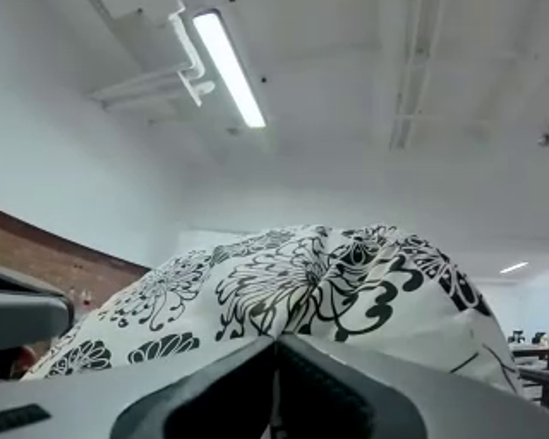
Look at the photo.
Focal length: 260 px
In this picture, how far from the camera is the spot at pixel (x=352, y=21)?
1.73 metres

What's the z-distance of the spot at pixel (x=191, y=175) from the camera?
3.74 metres

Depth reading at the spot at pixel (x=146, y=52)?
2.08 metres

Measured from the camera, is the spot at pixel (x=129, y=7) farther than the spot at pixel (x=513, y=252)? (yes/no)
No

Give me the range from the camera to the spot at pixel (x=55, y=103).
1.80 metres

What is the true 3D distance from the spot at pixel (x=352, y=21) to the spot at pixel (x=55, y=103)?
2.68 metres

